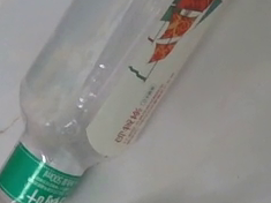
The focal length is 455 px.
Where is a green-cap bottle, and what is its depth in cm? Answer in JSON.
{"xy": [118, 72], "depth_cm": 22.2}
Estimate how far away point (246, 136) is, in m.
0.236
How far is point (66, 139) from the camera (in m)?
0.229
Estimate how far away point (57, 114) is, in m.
0.229
